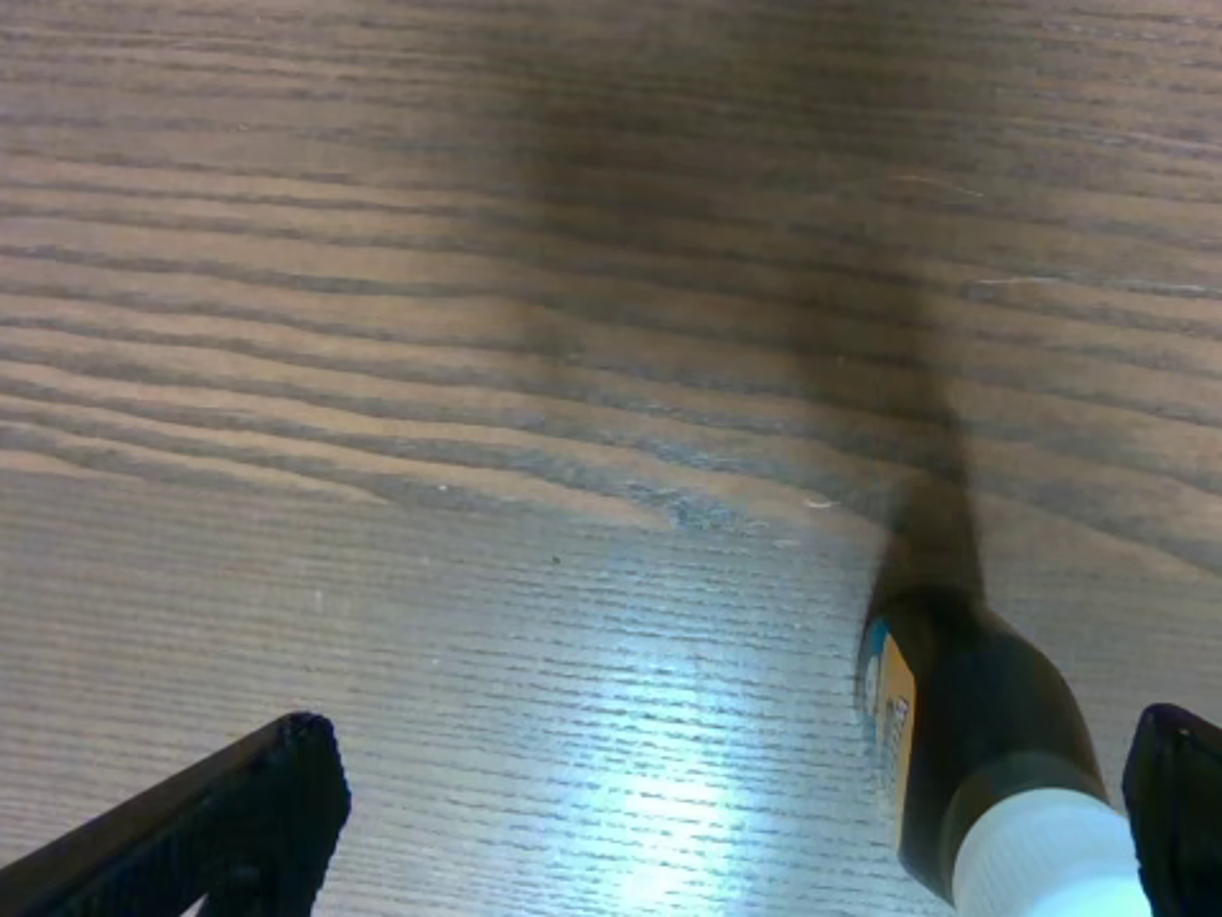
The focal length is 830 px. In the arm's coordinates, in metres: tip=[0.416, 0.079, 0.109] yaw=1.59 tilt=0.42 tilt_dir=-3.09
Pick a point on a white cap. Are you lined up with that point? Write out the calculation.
White cap: at (1045, 857)
Going straight down, the gripper lands at: (719, 571)
Gap right in the image ≈ 0.042 m
Gap up in the image ≈ -0.017 m
Image right, in the arm's axes = (cos(yaw), sin(yaw)) = (cos(1.59), sin(1.59)) = (-0.019, 1.000)
Image up, in the arm's axes = (-sin(yaw), cos(yaw)) = (-1.000, -0.019)
Move = gap right * image right + gap up * image up = 0.042 * (-0.019, 1.000) + (-0.017) * (-1.000, -0.019) = (0.016, 0.042) m
Goal = tip + move = (0.416, 0.079) + (0.016, 0.042) = (0.432, 0.121) m
Length of the move = sqrt(0.016^2 + 0.042^2) = 0.045 m
Lined up (within 0.02 m)? 0.045 >= 0.02, so no
